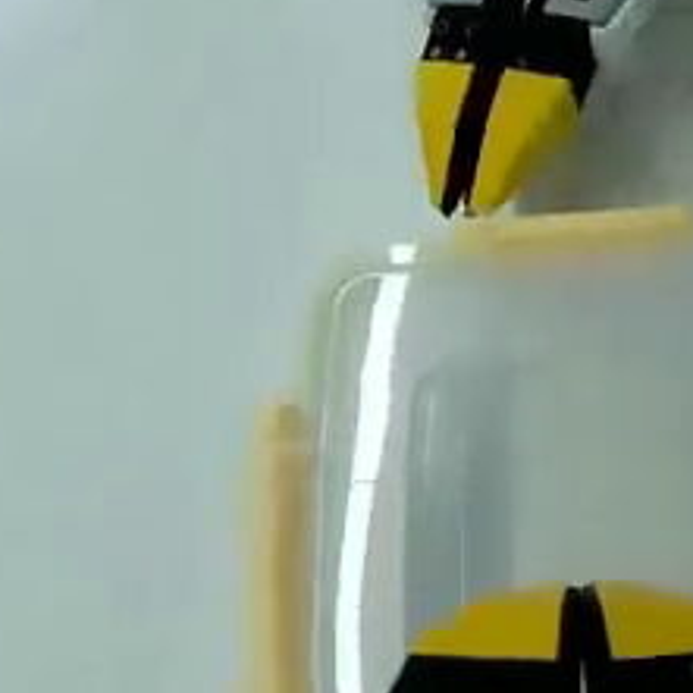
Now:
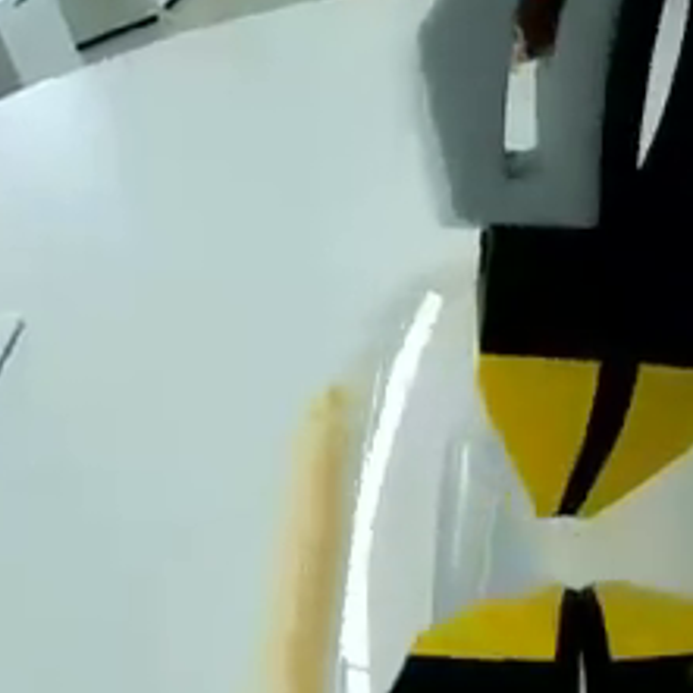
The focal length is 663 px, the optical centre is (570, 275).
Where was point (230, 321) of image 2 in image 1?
[178, 242]
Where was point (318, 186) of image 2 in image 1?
[267, 64]
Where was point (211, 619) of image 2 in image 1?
[195, 593]
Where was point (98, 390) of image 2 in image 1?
[52, 329]
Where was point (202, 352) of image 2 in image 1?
[152, 282]
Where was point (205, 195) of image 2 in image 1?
[146, 79]
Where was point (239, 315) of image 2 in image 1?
[188, 233]
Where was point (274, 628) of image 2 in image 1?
[257, 604]
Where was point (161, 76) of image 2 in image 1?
out of view
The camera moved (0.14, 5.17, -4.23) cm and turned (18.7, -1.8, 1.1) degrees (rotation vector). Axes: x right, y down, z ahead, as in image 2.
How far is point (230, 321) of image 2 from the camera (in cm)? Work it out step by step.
In image 1: (178, 242)
Lens distortion: too large to triangulate
Estimated depth ≈ 30.4 cm
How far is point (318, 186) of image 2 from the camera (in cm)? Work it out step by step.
In image 1: (267, 64)
Lens distortion: too large to triangulate
Estimated depth ≈ 37.8 cm
